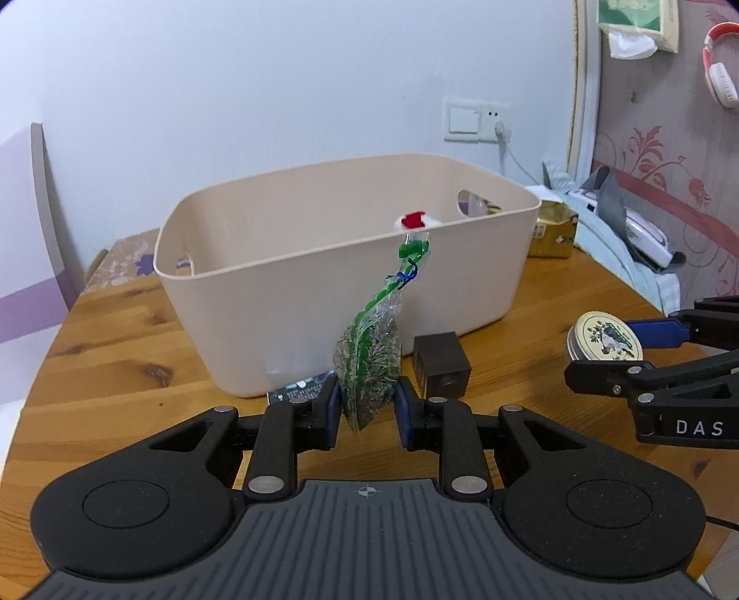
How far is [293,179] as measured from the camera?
0.349 m

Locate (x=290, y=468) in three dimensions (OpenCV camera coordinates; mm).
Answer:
(-17, 36, 67)

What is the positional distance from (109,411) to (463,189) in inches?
16.40

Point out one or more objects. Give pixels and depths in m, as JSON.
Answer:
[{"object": "dark brown cube", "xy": [441, 365], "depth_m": 0.230}, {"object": "wooden table", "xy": [116, 369], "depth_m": 0.269}, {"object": "beige plastic bin", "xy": [287, 296], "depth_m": 0.191}]

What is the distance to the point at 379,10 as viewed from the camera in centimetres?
45.6

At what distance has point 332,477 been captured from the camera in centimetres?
19.6

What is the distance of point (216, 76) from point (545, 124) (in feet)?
2.394

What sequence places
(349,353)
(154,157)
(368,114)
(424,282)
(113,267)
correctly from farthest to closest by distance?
(368,114), (154,157), (113,267), (424,282), (349,353)

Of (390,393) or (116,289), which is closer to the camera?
(390,393)

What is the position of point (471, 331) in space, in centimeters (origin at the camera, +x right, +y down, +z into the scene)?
(9.2, 2.6, 29.6)

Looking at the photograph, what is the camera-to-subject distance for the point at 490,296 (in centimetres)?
26.9

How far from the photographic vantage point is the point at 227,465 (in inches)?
3.10

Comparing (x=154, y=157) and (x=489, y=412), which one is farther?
(x=154, y=157)

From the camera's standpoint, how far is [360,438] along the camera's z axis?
0.720 feet

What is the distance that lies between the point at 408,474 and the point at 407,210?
308mm

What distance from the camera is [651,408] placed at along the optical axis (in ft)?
0.310

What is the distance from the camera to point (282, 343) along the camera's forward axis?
0.696ft

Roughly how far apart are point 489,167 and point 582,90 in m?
0.363
